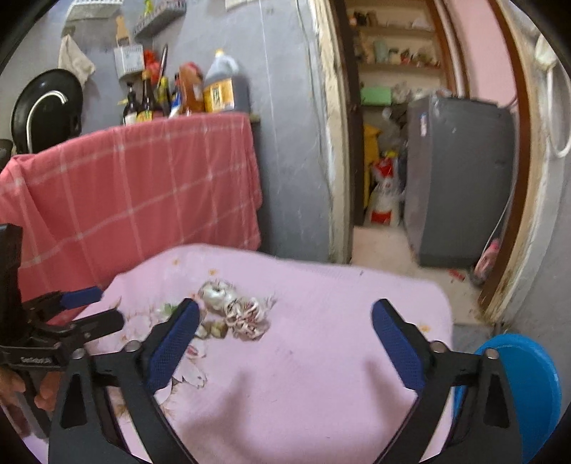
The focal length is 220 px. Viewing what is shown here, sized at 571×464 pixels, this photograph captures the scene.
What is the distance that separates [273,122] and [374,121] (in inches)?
42.66

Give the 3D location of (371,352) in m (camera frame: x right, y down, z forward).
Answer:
(0.074, 0.096, 0.155)

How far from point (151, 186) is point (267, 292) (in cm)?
27.4

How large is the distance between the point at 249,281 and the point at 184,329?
0.188 m

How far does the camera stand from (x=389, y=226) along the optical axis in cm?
142.3

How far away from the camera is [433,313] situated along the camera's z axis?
17.9cm

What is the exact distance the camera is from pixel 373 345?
0.162m

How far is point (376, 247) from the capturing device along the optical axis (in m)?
1.218

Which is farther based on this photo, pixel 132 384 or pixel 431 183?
pixel 431 183

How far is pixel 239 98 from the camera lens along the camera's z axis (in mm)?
538

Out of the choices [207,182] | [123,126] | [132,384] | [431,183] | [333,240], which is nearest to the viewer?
[132,384]

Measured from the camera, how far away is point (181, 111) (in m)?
0.525

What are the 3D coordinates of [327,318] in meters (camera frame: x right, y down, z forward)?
(0.043, 0.078, 0.201)

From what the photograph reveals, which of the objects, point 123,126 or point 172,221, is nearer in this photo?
point 123,126

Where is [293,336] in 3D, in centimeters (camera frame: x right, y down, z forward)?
(0.9, 9.0, 18.7)

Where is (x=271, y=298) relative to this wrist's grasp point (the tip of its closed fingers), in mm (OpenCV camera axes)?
(-14, 31, 110)

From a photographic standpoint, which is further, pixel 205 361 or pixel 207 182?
pixel 207 182

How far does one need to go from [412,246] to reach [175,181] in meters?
1.191

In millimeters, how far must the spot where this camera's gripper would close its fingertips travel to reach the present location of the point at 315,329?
83

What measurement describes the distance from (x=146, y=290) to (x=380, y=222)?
1.490m

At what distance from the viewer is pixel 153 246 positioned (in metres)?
0.362

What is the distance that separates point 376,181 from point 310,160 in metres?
0.980

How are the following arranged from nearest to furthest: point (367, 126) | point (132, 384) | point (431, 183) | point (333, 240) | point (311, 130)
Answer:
point (132, 384) < point (311, 130) < point (333, 240) < point (431, 183) < point (367, 126)

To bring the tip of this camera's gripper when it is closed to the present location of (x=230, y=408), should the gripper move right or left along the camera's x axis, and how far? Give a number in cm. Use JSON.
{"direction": "left", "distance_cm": 3.9}

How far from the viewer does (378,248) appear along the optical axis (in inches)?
47.19

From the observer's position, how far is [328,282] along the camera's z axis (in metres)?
0.253

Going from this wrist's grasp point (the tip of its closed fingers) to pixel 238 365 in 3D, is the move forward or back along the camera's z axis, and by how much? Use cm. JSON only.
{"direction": "forward", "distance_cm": 3.2}
